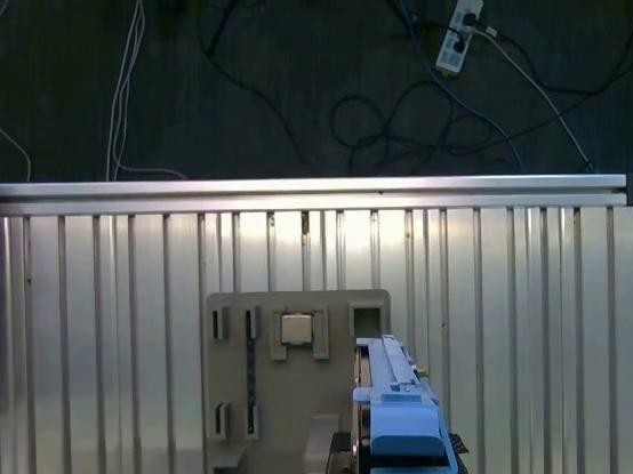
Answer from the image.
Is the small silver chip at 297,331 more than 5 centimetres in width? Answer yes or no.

no

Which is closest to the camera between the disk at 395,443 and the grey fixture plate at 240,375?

I'd say the disk.

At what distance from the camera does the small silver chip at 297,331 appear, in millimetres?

It's roughly 502 millimetres from the lens.

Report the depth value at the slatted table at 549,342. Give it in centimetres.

Somewhere near 53.1 centimetres.

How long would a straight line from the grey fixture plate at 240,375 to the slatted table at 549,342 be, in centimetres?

36.0 centimetres or so.

